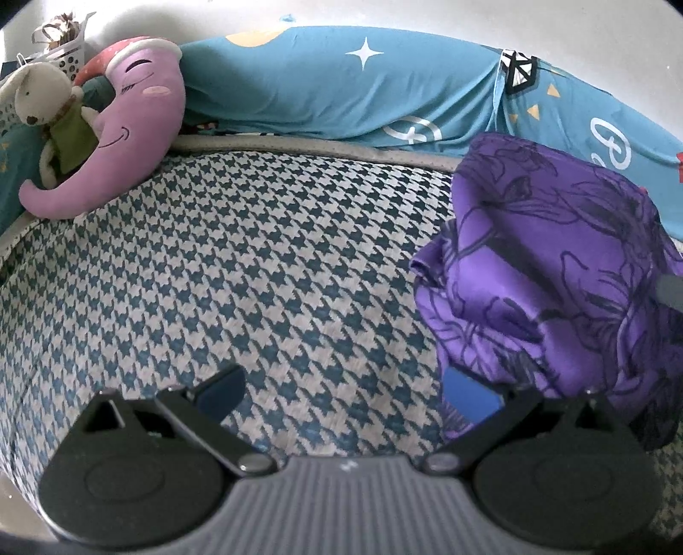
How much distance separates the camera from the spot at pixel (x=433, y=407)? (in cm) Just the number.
19.8
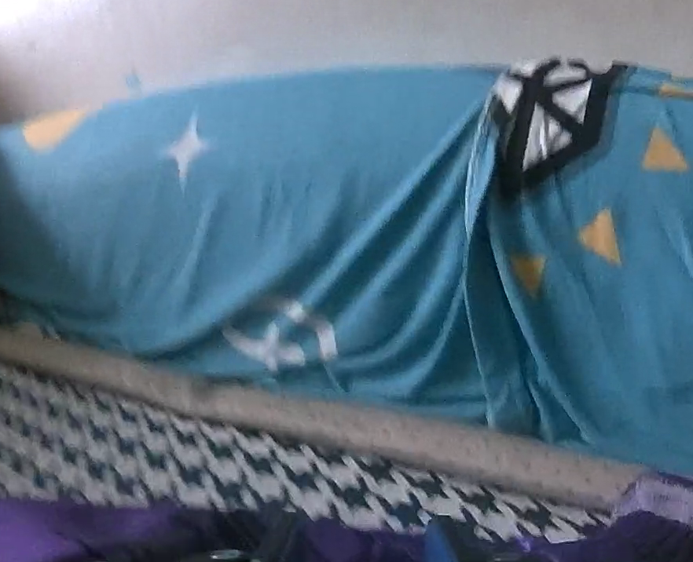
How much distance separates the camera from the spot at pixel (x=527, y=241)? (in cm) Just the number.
23.9
